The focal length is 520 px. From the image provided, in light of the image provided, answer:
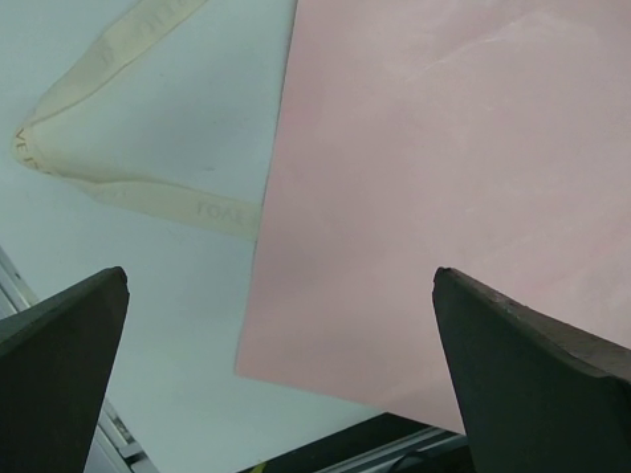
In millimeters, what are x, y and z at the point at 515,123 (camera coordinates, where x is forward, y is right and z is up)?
(319, 120, 68)

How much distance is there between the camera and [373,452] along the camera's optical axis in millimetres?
400

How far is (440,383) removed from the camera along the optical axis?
0.373m

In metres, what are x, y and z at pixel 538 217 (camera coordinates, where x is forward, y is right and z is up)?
(0.334, 0.140, 0.012)

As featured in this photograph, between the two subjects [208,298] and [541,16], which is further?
[208,298]

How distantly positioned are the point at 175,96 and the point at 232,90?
38mm

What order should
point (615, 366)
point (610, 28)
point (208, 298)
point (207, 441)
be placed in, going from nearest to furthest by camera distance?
point (615, 366)
point (610, 28)
point (208, 298)
point (207, 441)

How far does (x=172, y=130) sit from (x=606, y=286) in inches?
11.75

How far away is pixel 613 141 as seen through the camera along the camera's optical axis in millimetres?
318

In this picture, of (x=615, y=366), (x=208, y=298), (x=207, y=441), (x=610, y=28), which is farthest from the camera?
(x=207, y=441)

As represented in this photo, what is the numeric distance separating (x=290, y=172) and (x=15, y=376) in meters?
0.261

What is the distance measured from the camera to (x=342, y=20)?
1.011ft

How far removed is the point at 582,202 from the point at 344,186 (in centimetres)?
14.8

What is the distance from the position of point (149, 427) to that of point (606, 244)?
13.75 inches

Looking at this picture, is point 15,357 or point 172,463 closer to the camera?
point 15,357

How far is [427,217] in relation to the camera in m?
0.339

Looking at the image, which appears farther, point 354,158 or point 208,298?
point 208,298

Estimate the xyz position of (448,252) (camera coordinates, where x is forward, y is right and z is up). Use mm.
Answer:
(345, 86, -10)

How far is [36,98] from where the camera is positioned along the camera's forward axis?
13.17 inches

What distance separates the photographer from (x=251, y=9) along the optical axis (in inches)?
12.22

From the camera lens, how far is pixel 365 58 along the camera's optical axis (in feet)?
1.029

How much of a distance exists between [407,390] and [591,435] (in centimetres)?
31.2

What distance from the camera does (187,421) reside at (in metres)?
0.396
